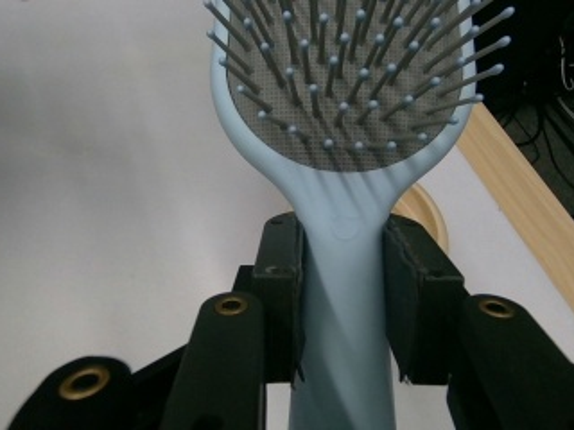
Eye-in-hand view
- Tell me how far into the scene pixel [259, 47] sits, measured from the camera. Use centimetres.
- 9.3 cm
- Please compute the straight-line distance between pixel [454, 230] and pixel [38, 249]. Use centimetres.
- 34.1 cm
- What is the distance between the camera and pixel [38, 249]? Use centimetres.
- 29.1 cm
- For pixel [454, 230] and pixel [560, 31], which is farther from the camera?
- Pixel [560, 31]
- Distance from pixel [189, 310] to pixel [259, 47]? Use centimetres.
- 23.2 cm
- what depth is pixel [429, 99] at
Use centimetres.
- 9.4 cm
